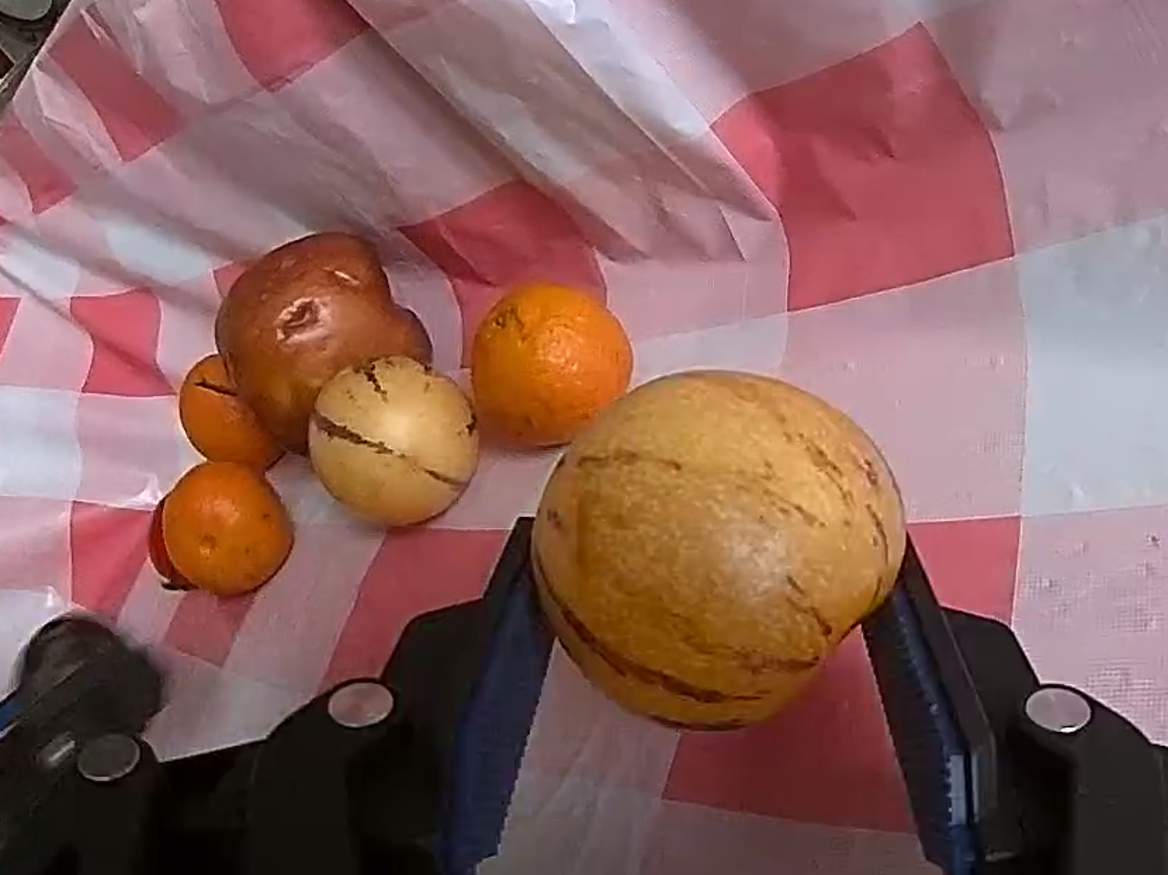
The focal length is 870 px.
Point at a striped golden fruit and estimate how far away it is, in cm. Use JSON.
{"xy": [716, 535], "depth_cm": 9.3}
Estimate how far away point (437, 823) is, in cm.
6.2
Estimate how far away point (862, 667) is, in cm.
13.5
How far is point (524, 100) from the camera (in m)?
0.187
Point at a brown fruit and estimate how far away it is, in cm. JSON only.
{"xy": [309, 306], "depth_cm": 22.7}
